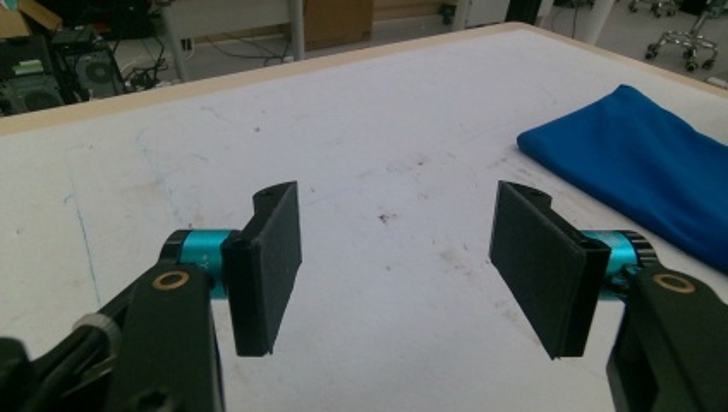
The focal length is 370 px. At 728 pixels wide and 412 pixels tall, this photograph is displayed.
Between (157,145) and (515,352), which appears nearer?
(515,352)

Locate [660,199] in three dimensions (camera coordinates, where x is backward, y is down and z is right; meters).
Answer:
(-0.293, -0.005, 0.235)

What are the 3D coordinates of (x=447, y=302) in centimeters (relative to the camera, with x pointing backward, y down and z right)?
(-21.2, 5.5, 4.7)

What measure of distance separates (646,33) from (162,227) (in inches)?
141.24

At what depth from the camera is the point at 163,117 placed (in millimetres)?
346

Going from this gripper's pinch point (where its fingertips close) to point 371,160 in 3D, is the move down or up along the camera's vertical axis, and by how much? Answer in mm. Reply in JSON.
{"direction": "up", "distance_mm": 46}

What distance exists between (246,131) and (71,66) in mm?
1406

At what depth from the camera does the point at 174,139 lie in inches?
12.52

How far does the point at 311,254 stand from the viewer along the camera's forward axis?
0.232 m

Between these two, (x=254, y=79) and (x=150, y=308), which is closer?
(x=150, y=308)

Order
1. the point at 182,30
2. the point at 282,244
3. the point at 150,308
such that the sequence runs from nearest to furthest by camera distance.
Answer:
the point at 150,308 → the point at 282,244 → the point at 182,30

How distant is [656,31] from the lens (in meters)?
2.781

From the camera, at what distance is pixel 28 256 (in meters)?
0.218

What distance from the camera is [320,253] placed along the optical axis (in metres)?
0.234

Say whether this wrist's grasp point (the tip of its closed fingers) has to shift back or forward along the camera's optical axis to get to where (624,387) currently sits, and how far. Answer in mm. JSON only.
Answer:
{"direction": "back", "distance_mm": 43}

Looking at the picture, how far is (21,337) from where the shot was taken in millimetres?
181

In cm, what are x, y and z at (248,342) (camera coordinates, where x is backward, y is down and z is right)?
(-7.9, 2.9, -2.5)

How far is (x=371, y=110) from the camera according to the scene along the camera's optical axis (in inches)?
14.94

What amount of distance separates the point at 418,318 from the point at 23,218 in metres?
0.259

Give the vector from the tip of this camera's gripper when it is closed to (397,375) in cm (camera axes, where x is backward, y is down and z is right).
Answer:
(-6.6, 7.4, 0.6)

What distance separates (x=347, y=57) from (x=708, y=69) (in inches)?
114.11

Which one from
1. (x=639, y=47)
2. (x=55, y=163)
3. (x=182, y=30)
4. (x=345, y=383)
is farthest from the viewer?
(x=639, y=47)

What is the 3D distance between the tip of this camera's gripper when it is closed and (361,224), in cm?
14.3

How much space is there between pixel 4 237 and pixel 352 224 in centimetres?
21.5

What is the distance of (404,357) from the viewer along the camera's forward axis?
18.6 cm

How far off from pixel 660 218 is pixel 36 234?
0.421 metres
